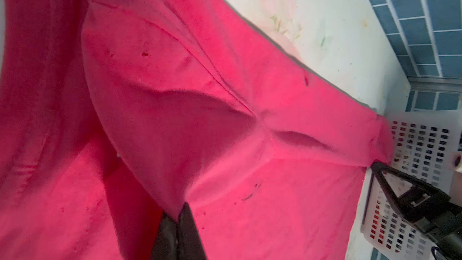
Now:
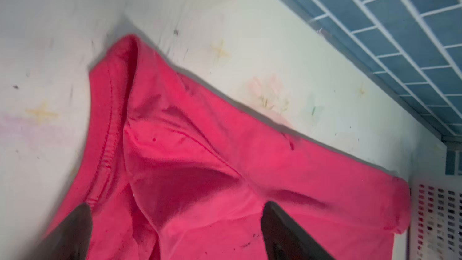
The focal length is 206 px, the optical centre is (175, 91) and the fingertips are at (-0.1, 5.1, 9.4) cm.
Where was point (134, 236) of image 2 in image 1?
[109, 211]
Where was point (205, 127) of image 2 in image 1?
[213, 48]
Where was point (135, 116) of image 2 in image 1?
out of view
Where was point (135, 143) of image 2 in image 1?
[111, 56]
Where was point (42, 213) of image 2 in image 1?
out of view
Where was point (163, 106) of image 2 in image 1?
out of view
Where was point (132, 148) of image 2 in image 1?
[102, 65]
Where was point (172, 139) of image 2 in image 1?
[172, 58]
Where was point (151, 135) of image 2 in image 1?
[139, 45]
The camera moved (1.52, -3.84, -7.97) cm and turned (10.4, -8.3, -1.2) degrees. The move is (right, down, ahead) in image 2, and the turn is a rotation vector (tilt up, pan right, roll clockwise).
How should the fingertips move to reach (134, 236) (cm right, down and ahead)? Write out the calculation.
In image 1: (109, 211)
Lens distortion: small, but non-square pixels can throw off triangulation
Estimated depth ≈ 19.8 cm
Right of the camera ≈ -3.9 cm
Down from the camera ≈ 12.9 cm
From the fingertips = (right, down, depth) - fingertips = (-3.9, 12.9, 19.8) - (-0.1, 5.1, 9.4) = (-3.8, 7.8, 10.4) cm
Between the fingers? no
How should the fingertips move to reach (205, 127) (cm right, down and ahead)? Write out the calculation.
In image 1: (213, 48)
Lens distortion: small, but non-square pixels can throw off triangulation
Estimated depth ≈ 23.0 cm
Right of the camera ≈ 3.4 cm
Down from the camera ≈ 3.7 cm
From the fingertips = (right, down, depth) - fingertips = (3.4, 3.7, 23.0) - (-0.1, 5.1, 9.4) = (3.5, -1.4, 13.6) cm
Between the fingers? no
